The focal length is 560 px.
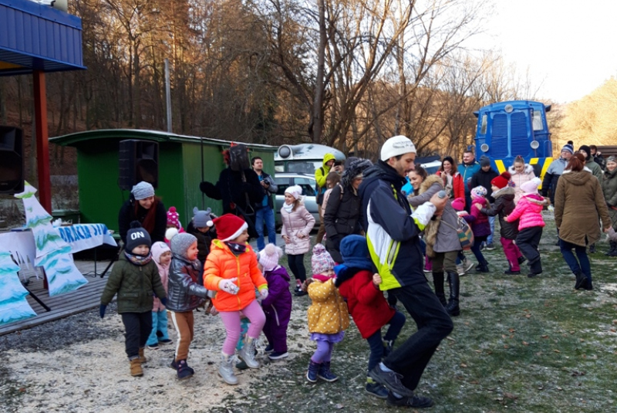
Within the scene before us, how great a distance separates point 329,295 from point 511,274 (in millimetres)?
5370

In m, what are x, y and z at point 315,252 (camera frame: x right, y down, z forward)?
(0.06, 0.40, 4.87)

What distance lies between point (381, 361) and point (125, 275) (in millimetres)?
2434

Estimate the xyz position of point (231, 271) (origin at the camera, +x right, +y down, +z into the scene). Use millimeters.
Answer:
(-656, 554, 4812)

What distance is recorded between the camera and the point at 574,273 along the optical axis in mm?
7906

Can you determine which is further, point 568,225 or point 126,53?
point 126,53

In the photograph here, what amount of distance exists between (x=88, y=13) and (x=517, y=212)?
23029mm

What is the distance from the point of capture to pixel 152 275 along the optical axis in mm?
5285

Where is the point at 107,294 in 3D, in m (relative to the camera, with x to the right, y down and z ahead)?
(-1.80, 0.79, 5.04)

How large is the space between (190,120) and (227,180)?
73.3 ft

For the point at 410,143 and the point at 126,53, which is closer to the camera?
the point at 410,143

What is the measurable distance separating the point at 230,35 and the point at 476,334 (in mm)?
17514

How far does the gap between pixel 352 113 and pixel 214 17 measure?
8725 mm

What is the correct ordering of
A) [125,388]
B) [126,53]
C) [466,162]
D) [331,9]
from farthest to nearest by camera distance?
[126,53] > [331,9] > [466,162] > [125,388]

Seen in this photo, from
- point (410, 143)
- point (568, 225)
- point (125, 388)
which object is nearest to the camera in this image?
point (410, 143)

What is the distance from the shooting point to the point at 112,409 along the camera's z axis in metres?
4.41

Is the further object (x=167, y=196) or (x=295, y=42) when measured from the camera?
(x=295, y=42)

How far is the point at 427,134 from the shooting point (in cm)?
2939

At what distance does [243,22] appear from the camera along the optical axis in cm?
2111

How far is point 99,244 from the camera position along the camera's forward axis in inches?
362

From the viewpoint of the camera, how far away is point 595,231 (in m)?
7.56

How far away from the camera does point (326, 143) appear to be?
24.0 metres

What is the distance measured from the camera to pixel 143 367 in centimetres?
532
